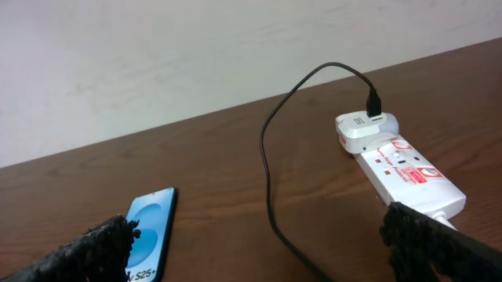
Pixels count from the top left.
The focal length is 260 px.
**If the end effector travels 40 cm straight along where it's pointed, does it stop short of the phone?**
No.

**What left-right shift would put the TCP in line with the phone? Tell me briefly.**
Measured sideways from the fingers, the position of the phone is 14.5 cm left.

